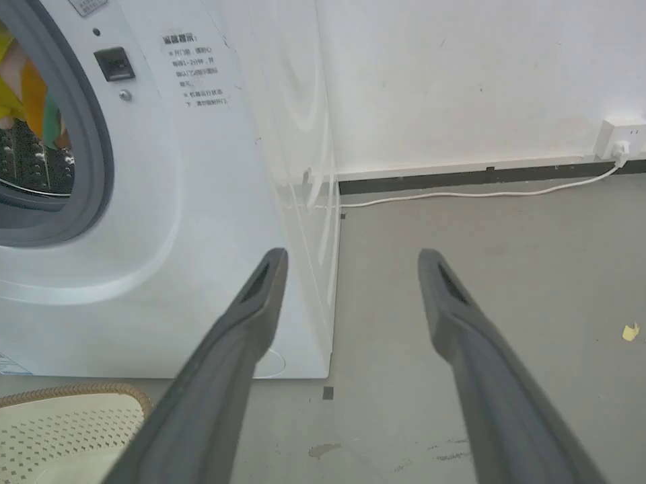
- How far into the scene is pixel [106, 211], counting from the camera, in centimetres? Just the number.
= 34
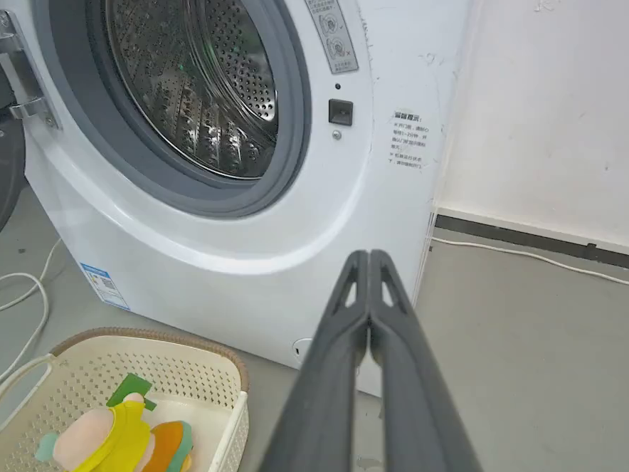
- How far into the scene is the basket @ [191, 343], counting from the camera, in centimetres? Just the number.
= 53
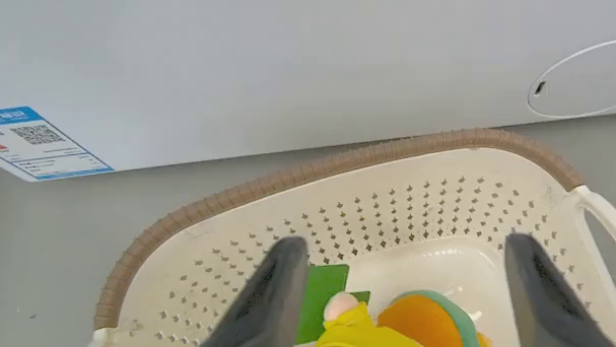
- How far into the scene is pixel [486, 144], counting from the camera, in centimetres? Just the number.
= 30
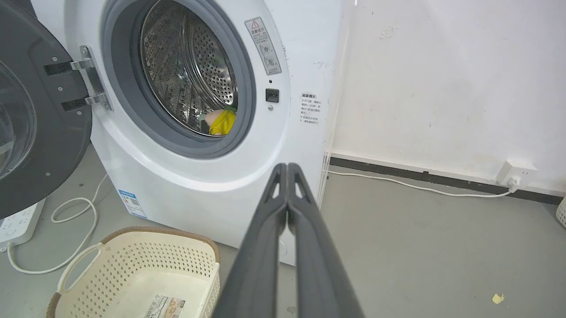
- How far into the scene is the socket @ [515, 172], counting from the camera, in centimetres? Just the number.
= 74
